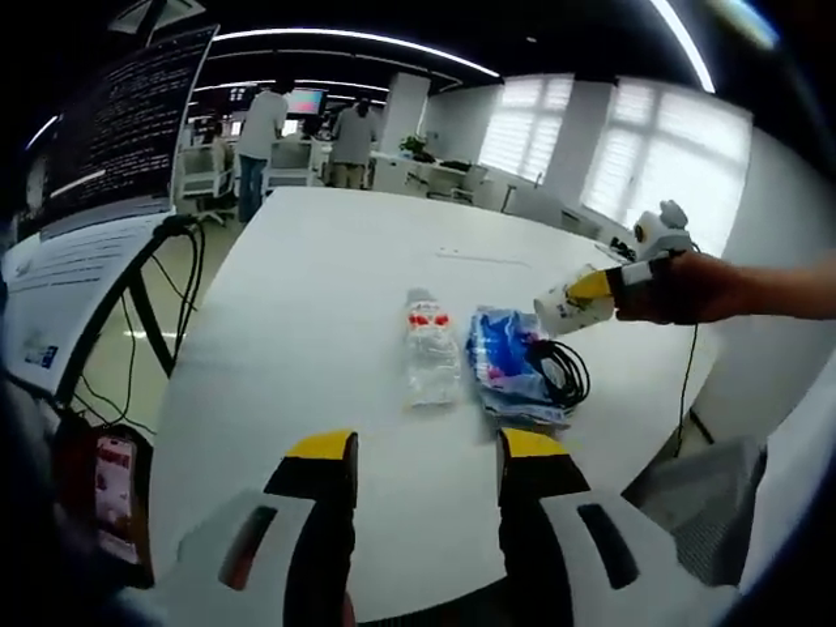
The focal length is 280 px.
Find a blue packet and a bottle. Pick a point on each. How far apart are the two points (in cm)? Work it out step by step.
Blue packet: pixel (507, 370), depth ≈ 31.3 cm
Bottle: pixel (427, 350), depth ≈ 29.5 cm
Offset in the image plane ≈ 9.8 cm
Depth offset = 31.3 - 29.5 = 1.8 cm
Distance = √(offset in the image plane² + depth offset²) = √(9.8² + 1.8²) = 10.0 cm
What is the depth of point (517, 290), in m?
0.571
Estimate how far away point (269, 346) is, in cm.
28.8
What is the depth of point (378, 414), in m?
0.257
